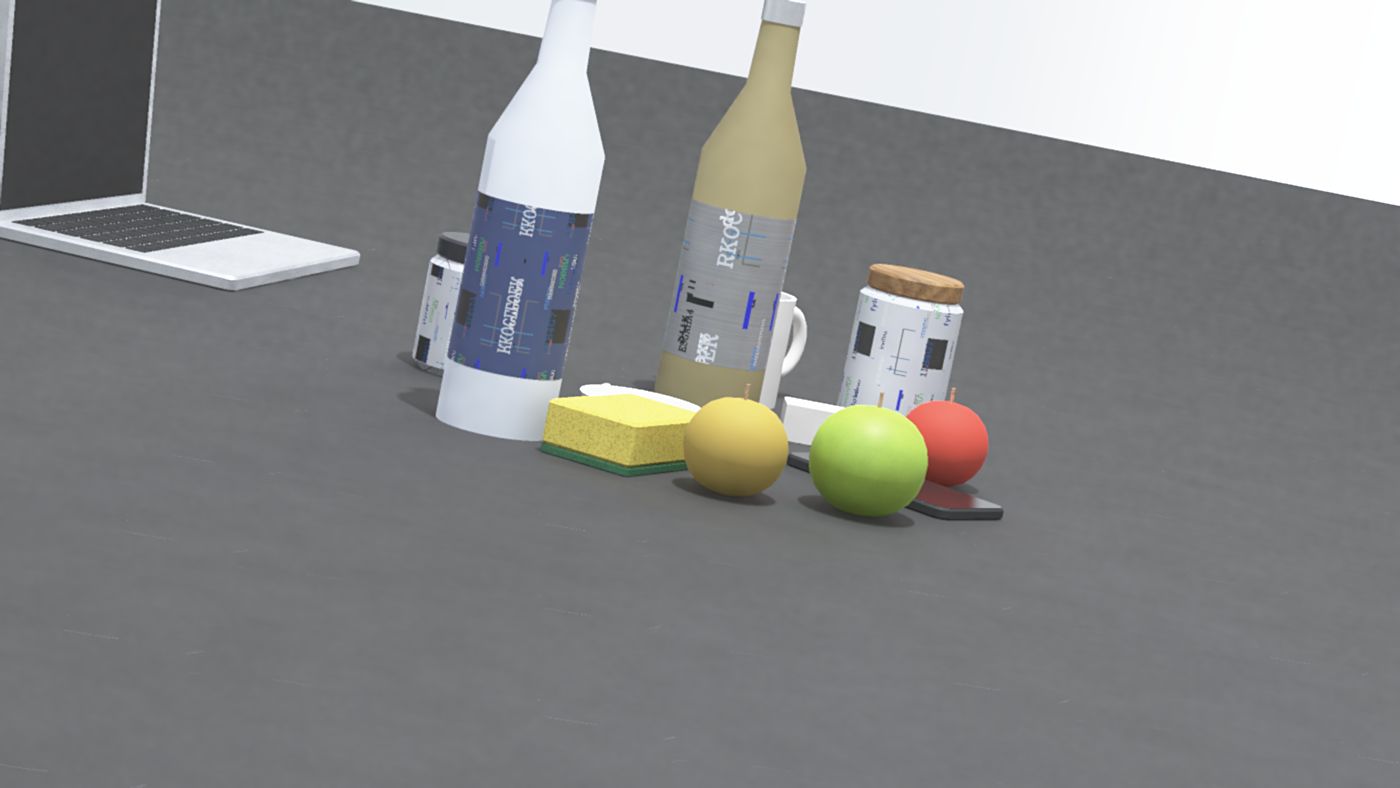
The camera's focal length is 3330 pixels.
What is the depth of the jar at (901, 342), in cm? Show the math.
Actual size ≈ 7.5 cm
Endpoints: (852, 332), (954, 353)
Size in pixels = √((954 - 852)² + (353 - 332)²) = 104 px
Depth = focal length · actual size / size in pixels = 3330 · 7.5 / 104 = 240.1 cm
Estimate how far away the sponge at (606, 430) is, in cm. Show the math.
Actual size ≈ 8.9 cm
Endpoints: (546, 419), (682, 445)
Size in pixels = √((682 - 546)² + (445 - 419)²) = 138 px
Depth = focal length · actual size / size in pixels = 3330 · 8.9 / 138 = 214.8 cm
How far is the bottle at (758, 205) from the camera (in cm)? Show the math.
Actual size ≈ 7.5 cm
Endpoints: (693, 193), (796, 213)
Size in pixels = √((796 - 693)² + (213 - 193)²) = 105 px
Depth = focal length · actual size / size in pixels = 3330 · 7.5 / 105 = 237.9 cm
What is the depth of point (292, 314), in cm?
246.7
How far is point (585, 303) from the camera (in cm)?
285.1
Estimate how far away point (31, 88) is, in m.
2.584
